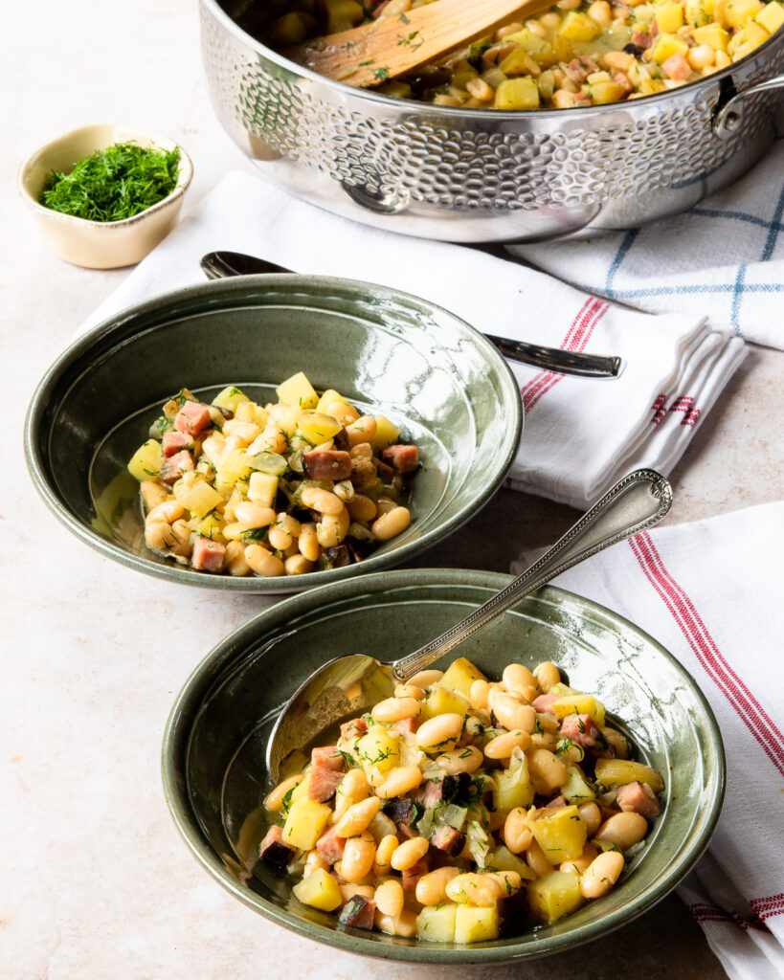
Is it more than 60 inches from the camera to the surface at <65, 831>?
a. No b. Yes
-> a
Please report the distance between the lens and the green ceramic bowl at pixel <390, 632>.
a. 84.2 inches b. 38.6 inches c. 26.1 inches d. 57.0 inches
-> c
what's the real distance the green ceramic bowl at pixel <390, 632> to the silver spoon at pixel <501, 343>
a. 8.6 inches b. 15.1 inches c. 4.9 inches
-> a
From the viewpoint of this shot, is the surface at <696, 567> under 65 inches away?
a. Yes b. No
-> a
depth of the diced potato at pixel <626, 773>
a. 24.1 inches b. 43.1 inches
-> a
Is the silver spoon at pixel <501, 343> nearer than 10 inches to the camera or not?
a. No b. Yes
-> a
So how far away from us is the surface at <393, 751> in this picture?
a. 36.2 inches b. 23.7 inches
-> b
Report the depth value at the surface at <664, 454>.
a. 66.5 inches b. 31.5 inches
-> b
